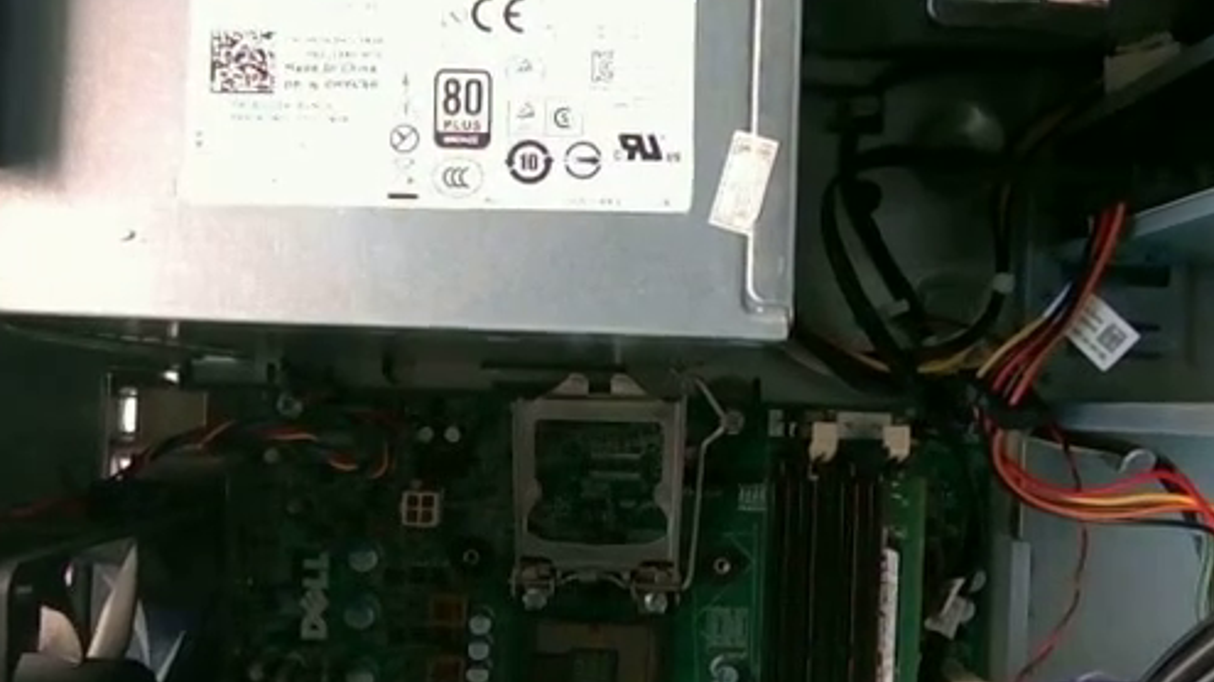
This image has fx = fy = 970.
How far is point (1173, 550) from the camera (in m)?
0.302
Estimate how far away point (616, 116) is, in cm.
14.9
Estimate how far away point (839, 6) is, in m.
0.251
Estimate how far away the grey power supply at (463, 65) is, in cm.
15.0
